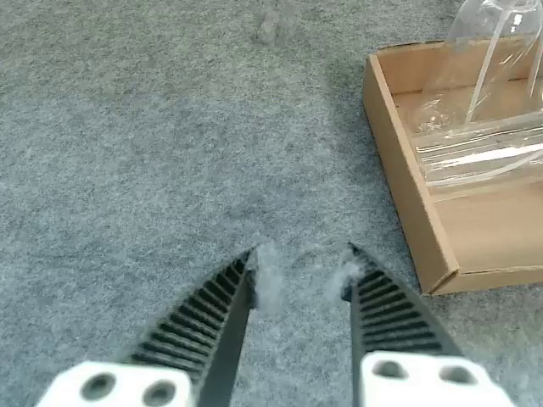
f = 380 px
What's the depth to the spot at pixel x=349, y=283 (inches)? 4.4 in
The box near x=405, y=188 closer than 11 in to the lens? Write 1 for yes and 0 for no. 1
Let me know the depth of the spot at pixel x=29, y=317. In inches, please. 8.4 in
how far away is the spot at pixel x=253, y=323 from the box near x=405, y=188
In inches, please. 4.4 in
